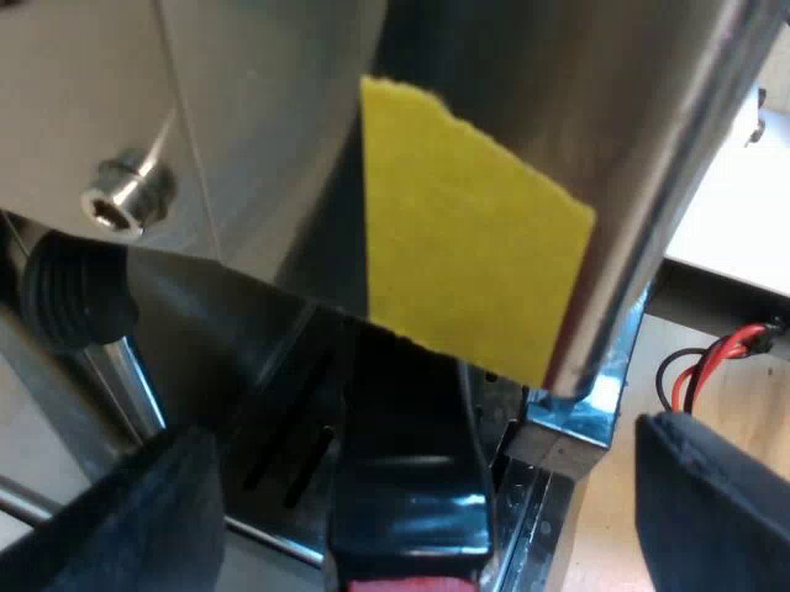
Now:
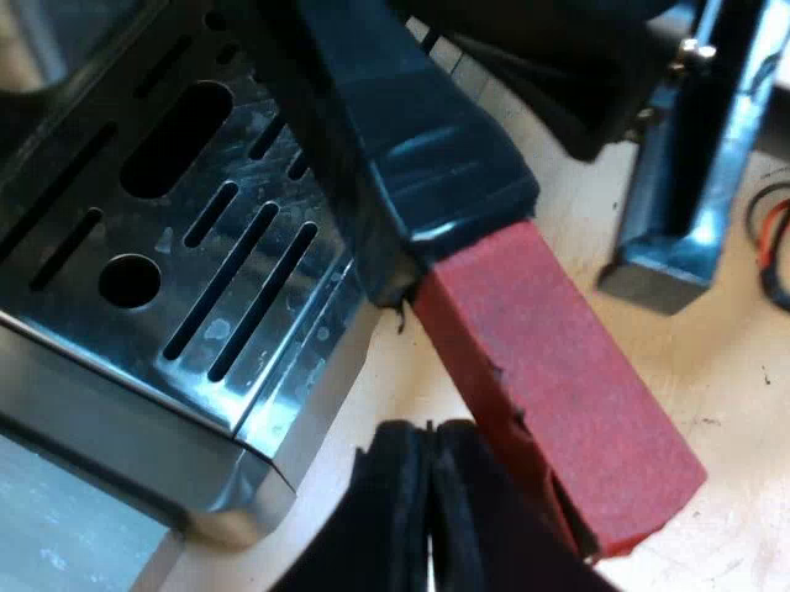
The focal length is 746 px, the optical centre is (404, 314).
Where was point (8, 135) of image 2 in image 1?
[251, 370]
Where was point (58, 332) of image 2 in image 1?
[313, 546]
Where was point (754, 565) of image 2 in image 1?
out of view
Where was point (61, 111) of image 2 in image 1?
[288, 344]
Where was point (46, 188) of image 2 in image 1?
[285, 412]
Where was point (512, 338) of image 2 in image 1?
out of view
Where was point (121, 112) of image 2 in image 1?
[337, 339]
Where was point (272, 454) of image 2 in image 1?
out of view
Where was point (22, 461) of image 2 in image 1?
out of view
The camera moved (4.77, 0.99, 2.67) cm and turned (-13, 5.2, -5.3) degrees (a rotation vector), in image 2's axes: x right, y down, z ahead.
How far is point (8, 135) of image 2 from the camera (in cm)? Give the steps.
Match in image 1: (251, 370)
Lens distortion: small
Without the rotation = (251, 370) rotated by (13, -5.2, 5.3) degrees = (180, 181)
Shift in x = 180 - 8 = 172 px
Pixels from centre = 180 - 404 = -224 px
Depth = (focal length * move right - pixels from centre * move ahead) / shift = (746 * 4.77 - (-224) * 2.67) / 172 = (3558.42 - (-598.08)) / 172 = 4156.5 / 172 = 24.2 cm
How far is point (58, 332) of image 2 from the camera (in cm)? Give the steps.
Match in image 1: (313, 546)
Lens distortion: small
Without the rotation = (313, 546) rotated by (13, -5.2, 5.3) degrees = (235, 360)
Shift in x = 235 - 58 = 177 px
Pixels from centre = 235 - 404 = -169 px
Depth = (focal length * move right - pixels from centre * move ahead) / shift = (746 * 4.77 - (-169) * 2.67) / 177 = (3558.42 - (-451.23)) / 177 = 4009.65 / 177 = 22.7 cm
